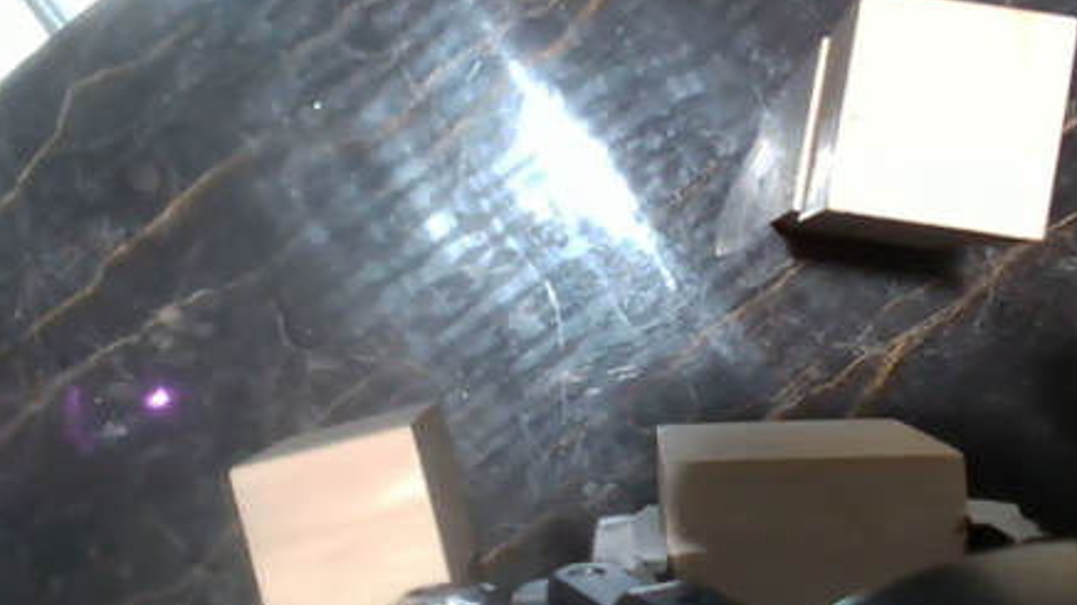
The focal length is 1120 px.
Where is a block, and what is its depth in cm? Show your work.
Position in the image: (349, 495)
Edges: (247, 549), (460, 494)
Size in the image = √((460 - 247)² + (549 - 494)²) = 220 px
Physical size ≈ 6.0 cm
Distance from the camera = focal length · physical size / size in the image = 1120 · 6.0 / 220 = 30.5 cm
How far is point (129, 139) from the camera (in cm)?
35.0
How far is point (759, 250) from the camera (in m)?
0.348
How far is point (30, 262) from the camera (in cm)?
35.0
